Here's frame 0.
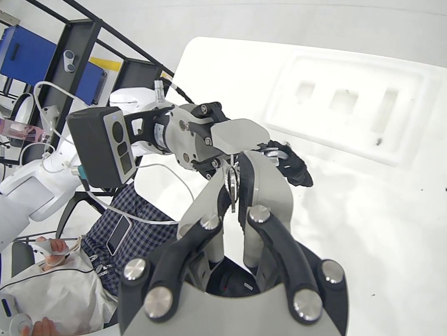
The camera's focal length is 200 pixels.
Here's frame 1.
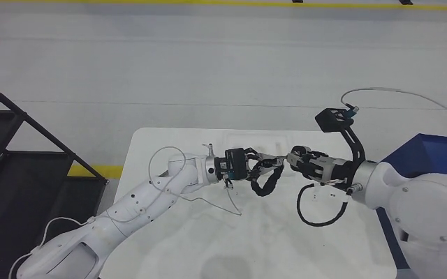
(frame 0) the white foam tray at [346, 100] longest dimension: 32.4 cm
